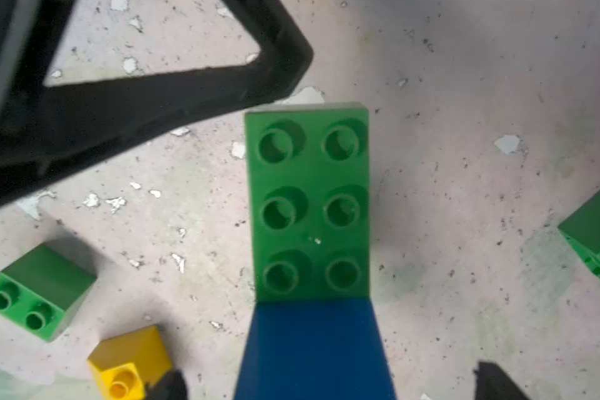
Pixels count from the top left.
- If you faced the camera, which of your ears, left or right, would be farther from the yellow brick seen at x=130, y=363?
= left
- Reading the photo as a north-up map, which of the yellow brick seen at x=130, y=363 or the small green brick seen at x=309, y=142 would you reach first when walking in from its northern edge?
= the small green brick
- If you covered the half of the photo that doesn't show the yellow brick seen at x=130, y=363, which half would stay visible, right or left?
= left
- Suppose a laser rangefinder on the camera measures both. Which reflection returns later, the small green brick seen at x=309, y=142 or the yellow brick seen at x=130, y=363?
= the yellow brick
- Using screen coordinates where y increases downward, is the dy needed to move a cursor from the small green brick seen at x=309, y=142 to the yellow brick seen at x=130, y=363 positive or negative?
= positive
